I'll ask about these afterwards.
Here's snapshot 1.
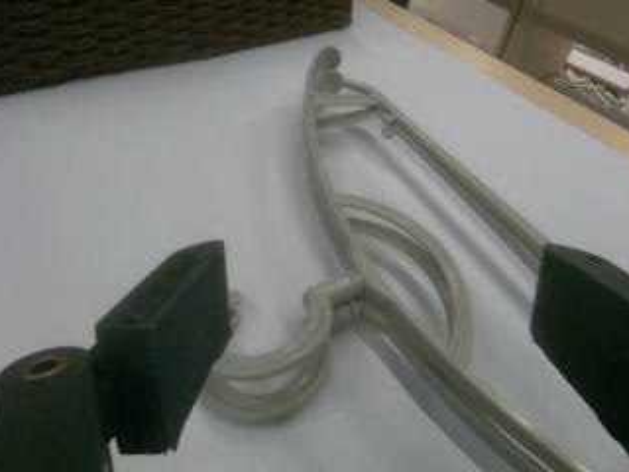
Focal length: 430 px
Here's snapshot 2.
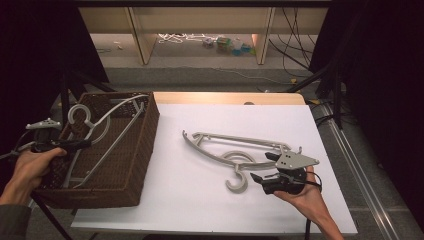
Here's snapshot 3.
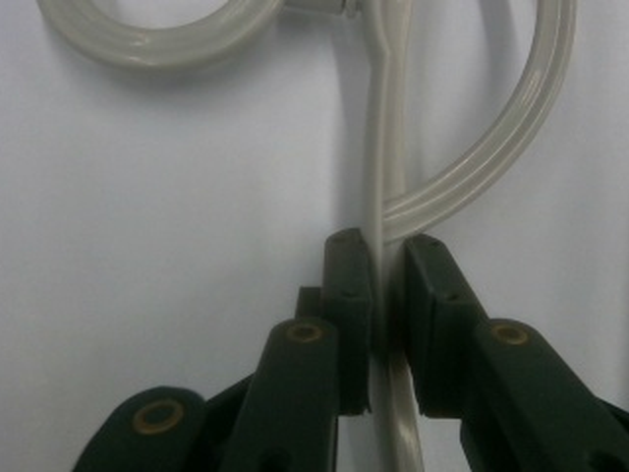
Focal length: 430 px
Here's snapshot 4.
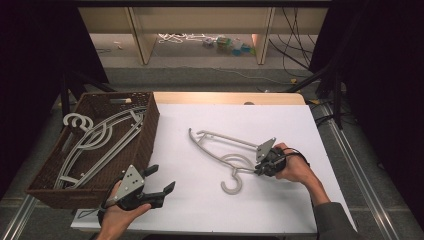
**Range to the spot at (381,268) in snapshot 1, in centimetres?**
The camera is separated from the spot at (381,268) in snapshot 1 by 25.0 cm.

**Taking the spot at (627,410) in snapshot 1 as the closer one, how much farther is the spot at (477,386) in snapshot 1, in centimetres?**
The distance from the camera to the spot at (477,386) in snapshot 1 exceeds that to the spot at (627,410) in snapshot 1 by 10.6 cm.

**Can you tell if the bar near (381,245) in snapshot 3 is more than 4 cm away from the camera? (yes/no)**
yes

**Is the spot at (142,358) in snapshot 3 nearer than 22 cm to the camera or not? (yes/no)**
yes

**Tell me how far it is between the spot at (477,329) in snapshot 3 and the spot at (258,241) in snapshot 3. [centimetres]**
The spot at (477,329) in snapshot 3 and the spot at (258,241) in snapshot 3 are 6.0 cm apart.

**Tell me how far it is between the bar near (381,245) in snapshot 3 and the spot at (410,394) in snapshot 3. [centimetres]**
A straight line from the bar near (381,245) in snapshot 3 to the spot at (410,394) in snapshot 3 would be 3.2 cm long.

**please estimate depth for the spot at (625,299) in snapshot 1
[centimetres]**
The distance between the lens and the spot at (625,299) in snapshot 1 is 7.1 cm.

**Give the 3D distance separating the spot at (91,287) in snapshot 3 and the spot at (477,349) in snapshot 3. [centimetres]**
In the real scene, the spot at (91,287) in snapshot 3 and the spot at (477,349) in snapshot 3 are separated by 9.0 cm, point to point.

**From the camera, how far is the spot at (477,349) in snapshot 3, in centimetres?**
Measured from the camera, the spot at (477,349) in snapshot 3 is 6.5 cm away.

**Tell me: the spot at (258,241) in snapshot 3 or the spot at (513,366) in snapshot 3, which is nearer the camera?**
Checking the spot at (258,241) in snapshot 3 against the spot at (513,366) in snapshot 3, the one with less depth is the spot at (513,366) in snapshot 3.

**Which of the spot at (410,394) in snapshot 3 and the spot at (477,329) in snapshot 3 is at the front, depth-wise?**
Comparing the spot at (410,394) in snapshot 3 with the spot at (477,329) in snapshot 3, the nearer to the camera is the spot at (477,329) in snapshot 3.

